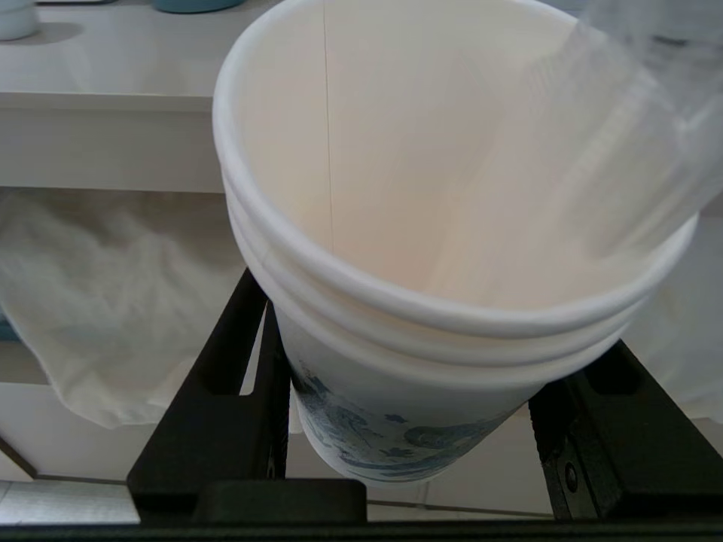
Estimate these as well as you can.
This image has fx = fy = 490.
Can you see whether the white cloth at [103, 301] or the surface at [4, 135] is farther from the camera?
white cloth at [103, 301]
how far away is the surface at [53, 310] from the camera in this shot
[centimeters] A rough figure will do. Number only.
77
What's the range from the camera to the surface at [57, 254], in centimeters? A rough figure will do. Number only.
76
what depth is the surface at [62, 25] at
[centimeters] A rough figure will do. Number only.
56
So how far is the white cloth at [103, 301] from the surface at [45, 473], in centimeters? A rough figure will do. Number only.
54
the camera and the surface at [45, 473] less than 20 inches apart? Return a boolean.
False
